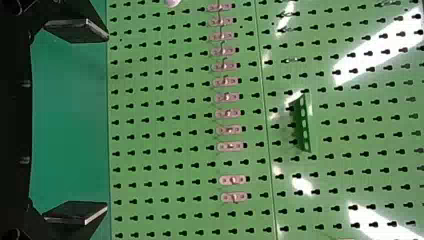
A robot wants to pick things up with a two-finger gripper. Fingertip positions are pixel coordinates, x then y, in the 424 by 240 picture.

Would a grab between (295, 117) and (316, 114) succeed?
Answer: Yes

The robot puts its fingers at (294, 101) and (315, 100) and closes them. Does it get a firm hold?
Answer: No

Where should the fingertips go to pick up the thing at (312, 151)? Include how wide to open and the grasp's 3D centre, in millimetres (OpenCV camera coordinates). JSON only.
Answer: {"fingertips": [[296, 126], [318, 125]], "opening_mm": 60, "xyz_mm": [261, 11, 595]}

